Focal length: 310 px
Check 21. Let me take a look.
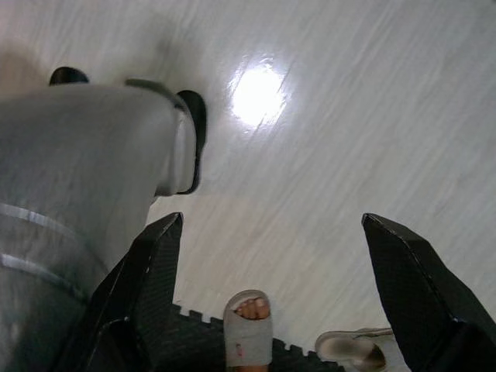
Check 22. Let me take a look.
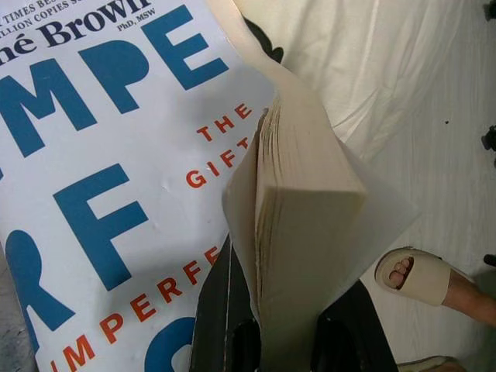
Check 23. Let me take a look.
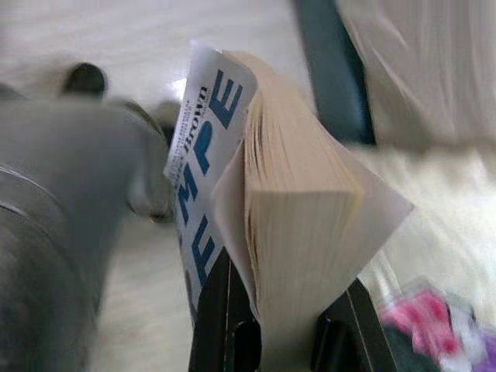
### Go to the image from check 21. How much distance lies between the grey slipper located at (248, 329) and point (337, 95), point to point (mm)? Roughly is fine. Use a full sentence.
The real-world distance between the grey slipper located at (248, 329) and point (337, 95) is approximately 507mm.

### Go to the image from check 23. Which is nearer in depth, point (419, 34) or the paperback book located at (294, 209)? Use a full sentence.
Between point (419, 34) and the paperback book located at (294, 209), the one that comes first in depth is the paperback book located at (294, 209).

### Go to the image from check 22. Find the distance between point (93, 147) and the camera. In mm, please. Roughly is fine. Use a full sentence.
The distance between the lens and point (93, 147) is 120mm.

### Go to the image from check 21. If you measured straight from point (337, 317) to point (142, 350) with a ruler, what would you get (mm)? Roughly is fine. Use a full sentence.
The direct distance between point (337, 317) and point (142, 350) works out to 690mm.

